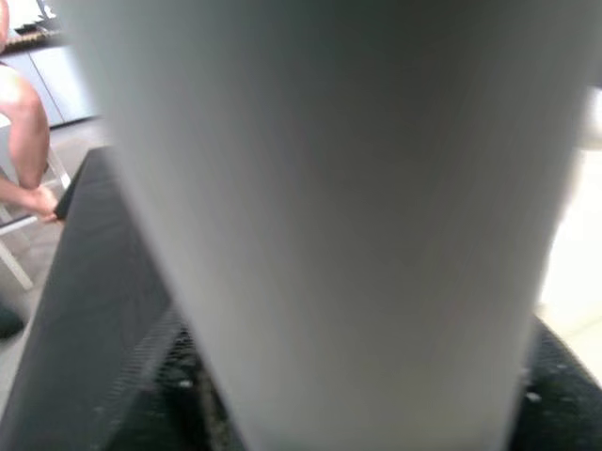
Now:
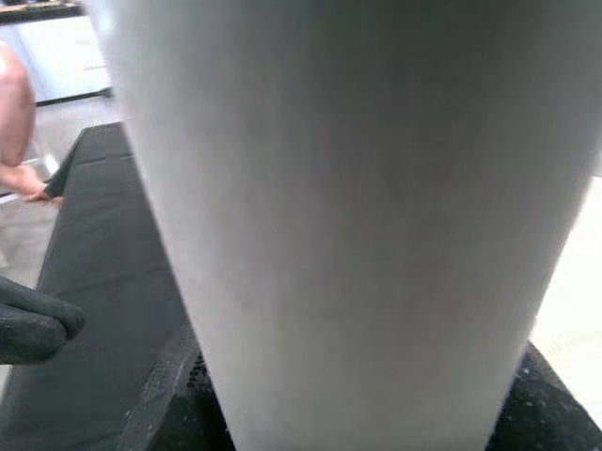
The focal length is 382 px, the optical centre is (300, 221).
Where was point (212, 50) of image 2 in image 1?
out of view
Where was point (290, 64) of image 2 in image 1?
out of view
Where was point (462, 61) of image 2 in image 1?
out of view
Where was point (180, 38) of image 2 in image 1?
out of view
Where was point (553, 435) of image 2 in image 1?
on the gripper
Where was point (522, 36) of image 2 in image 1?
out of view
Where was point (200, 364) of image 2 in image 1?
on the gripper
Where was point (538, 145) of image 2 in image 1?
out of view
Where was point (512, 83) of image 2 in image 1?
out of view
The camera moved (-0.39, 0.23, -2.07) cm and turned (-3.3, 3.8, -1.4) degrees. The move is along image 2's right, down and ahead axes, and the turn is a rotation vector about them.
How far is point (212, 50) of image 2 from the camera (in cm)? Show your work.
In image 1: out of view, so can't triangulate
Depth: about 3.7 cm
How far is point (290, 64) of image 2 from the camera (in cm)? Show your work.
In image 1: out of view, so can't triangulate
Depth: about 3.7 cm
